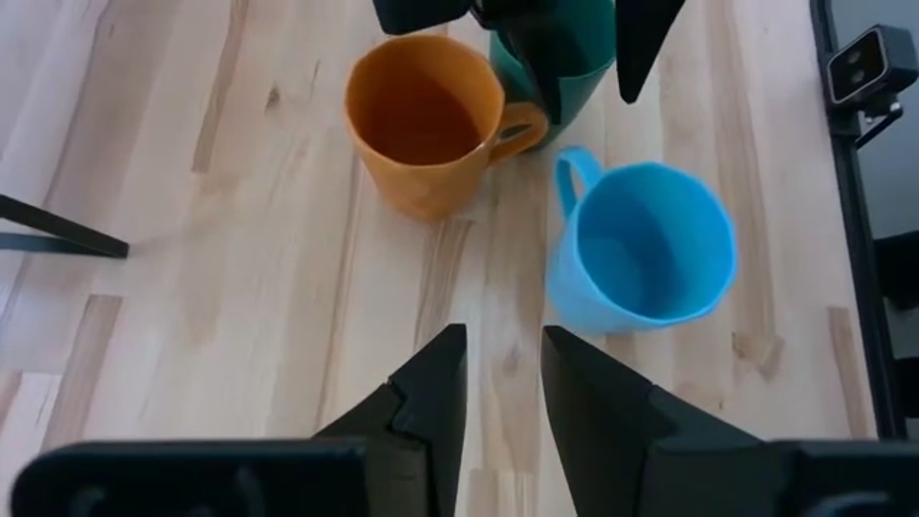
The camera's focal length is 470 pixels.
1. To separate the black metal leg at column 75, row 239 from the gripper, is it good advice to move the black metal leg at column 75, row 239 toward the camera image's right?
no
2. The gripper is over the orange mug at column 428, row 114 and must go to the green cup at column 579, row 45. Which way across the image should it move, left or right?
right
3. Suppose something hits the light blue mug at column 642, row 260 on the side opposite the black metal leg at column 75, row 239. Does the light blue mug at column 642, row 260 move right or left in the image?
left
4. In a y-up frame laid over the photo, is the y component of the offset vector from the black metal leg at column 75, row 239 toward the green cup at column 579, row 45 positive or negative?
positive
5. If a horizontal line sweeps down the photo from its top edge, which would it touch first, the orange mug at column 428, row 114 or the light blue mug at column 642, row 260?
the orange mug
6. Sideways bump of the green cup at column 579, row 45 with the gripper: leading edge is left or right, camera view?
right
